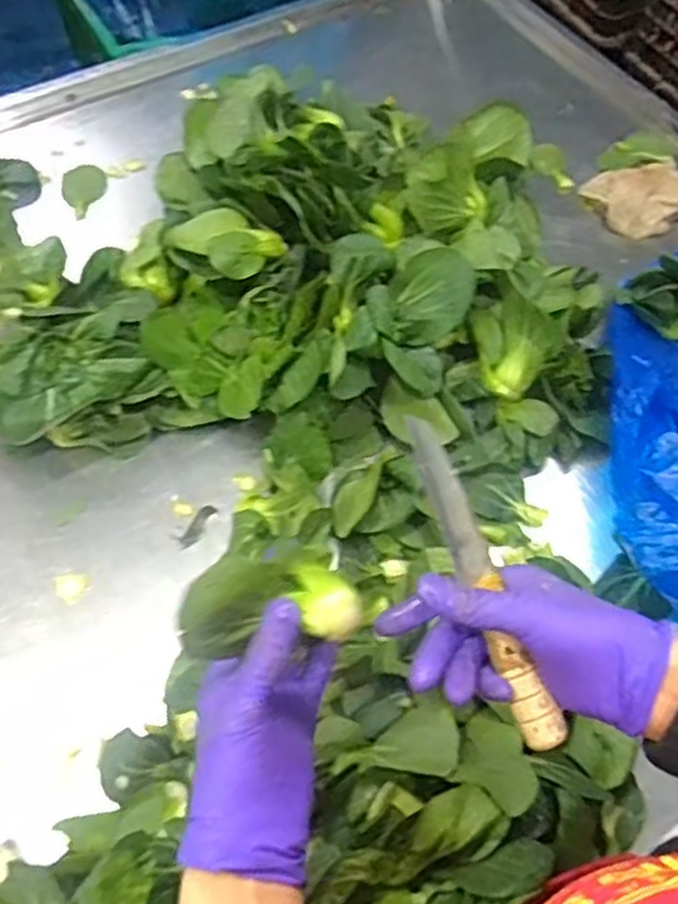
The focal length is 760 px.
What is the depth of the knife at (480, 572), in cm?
44.1
